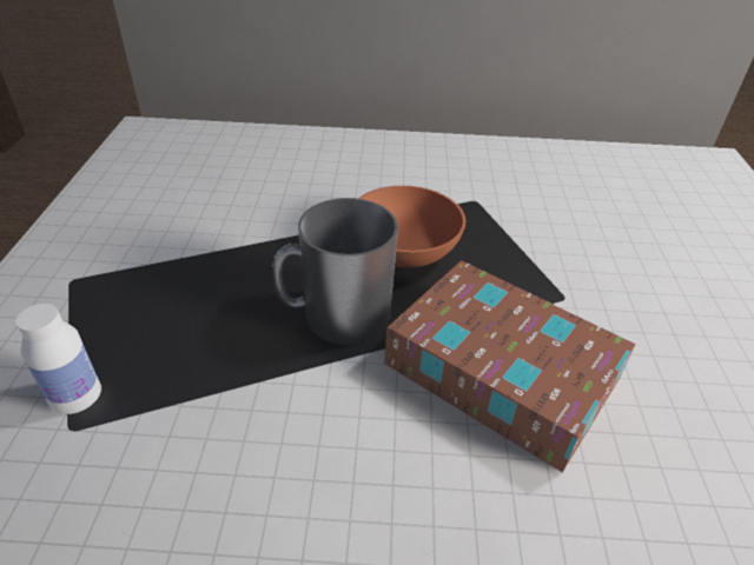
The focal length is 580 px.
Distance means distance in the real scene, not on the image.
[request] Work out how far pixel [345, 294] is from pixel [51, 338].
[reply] approximately 243 mm
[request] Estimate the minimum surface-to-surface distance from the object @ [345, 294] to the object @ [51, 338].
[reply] approximately 171 mm
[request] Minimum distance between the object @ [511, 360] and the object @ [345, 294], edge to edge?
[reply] approximately 27 mm
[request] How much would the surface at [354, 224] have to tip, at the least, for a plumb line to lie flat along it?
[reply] approximately 1 deg
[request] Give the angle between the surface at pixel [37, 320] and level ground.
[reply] approximately 0 deg
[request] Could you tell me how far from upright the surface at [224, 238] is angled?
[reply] approximately 90 deg
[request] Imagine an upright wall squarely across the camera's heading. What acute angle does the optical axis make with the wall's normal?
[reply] approximately 41 deg
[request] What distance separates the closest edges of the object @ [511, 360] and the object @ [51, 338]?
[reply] approximately 260 mm
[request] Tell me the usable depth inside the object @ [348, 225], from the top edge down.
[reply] approximately 112 mm
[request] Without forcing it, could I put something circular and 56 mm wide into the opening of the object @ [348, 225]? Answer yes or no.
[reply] yes
